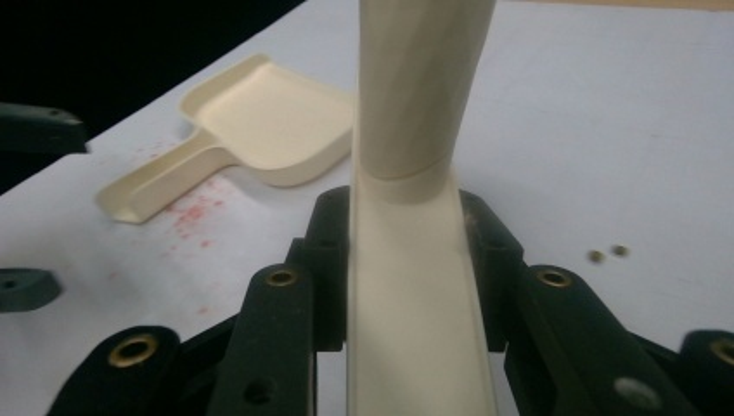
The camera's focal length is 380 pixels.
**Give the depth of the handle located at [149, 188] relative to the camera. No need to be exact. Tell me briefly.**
Approximately 9 in.

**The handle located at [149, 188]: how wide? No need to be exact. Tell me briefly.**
roughly 1 in

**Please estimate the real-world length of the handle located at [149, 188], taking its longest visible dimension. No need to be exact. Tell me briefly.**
Estimated 3 in.

